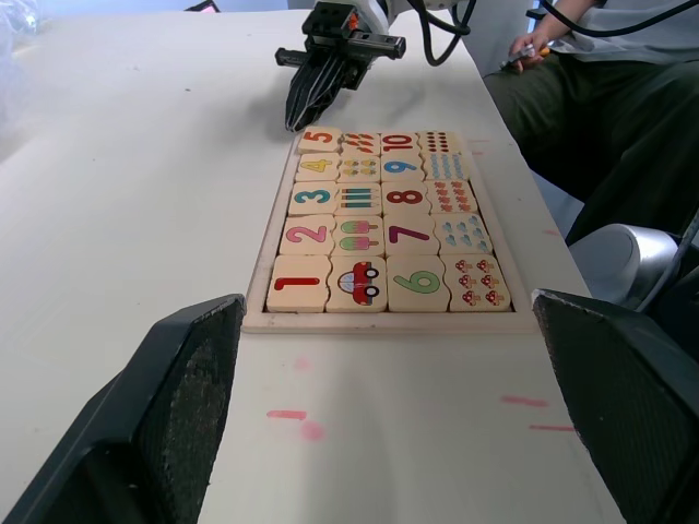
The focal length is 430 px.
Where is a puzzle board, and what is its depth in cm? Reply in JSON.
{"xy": [384, 239], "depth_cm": 23.4}
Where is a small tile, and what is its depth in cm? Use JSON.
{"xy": [357, 277], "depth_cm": 21.3}
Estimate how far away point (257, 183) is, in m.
0.289
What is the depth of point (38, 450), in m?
0.155
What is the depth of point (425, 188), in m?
0.270
